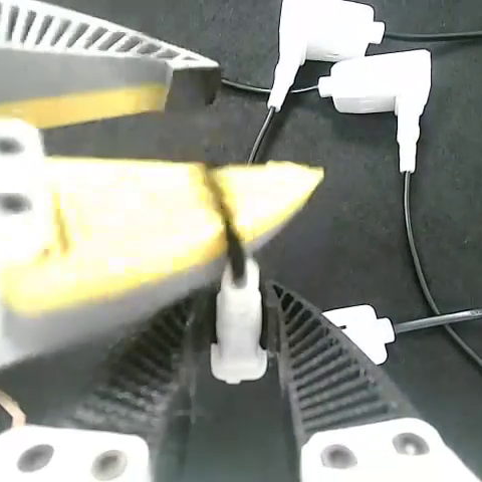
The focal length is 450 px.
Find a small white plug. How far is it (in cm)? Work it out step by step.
Position in the image: (239, 356)
Endpoints: (216, 321), (261, 321)
Size in the image = 261 - 216 = 45 px
True size ≈ 1.2 cm
Depth = focal length · true size / size in the image = 450 · 1.2 / 45 = 12.0 cm
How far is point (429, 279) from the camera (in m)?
0.229
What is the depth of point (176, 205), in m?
0.084
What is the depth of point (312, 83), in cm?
25.9
